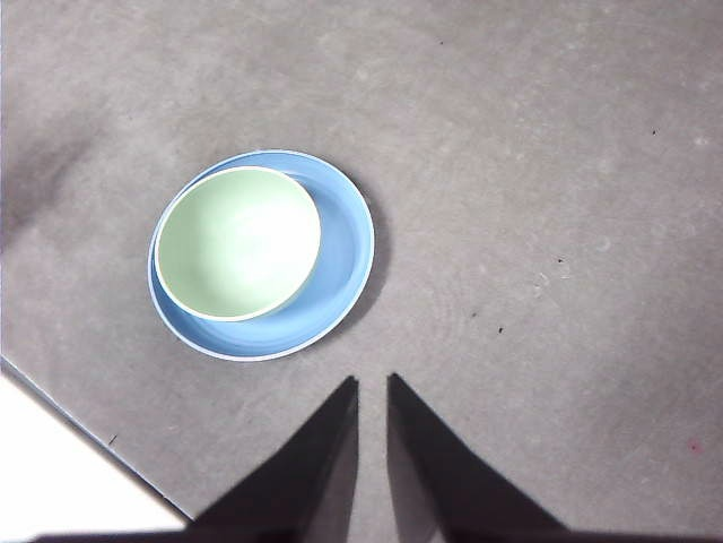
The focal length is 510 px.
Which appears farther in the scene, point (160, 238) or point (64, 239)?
point (64, 239)

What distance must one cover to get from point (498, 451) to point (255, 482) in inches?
13.76

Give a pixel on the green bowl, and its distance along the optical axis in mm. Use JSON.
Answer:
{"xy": [238, 241], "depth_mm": 461}

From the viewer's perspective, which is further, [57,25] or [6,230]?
[57,25]

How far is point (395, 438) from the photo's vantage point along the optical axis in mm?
100

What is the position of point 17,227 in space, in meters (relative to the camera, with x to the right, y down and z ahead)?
(-0.350, -0.042, 0.506)

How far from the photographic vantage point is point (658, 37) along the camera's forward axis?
52.0 cm

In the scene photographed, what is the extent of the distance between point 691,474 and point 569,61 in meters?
0.391

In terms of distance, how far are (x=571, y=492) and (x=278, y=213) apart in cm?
32.3

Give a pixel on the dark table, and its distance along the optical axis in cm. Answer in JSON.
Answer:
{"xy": [541, 169], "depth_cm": 47.7}

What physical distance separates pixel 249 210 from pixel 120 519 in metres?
0.269

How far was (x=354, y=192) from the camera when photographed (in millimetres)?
461

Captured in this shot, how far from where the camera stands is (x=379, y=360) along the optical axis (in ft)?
1.387

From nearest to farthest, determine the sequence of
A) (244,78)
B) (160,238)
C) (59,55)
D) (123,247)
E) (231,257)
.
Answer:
(160,238), (231,257), (123,247), (244,78), (59,55)

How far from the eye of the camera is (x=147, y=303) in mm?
464

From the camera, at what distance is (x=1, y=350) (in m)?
0.460

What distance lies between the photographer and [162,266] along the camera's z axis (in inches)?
16.21

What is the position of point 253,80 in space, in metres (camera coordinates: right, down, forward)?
(-0.126, -0.203, 0.550)

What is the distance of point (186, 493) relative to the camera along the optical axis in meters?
0.400
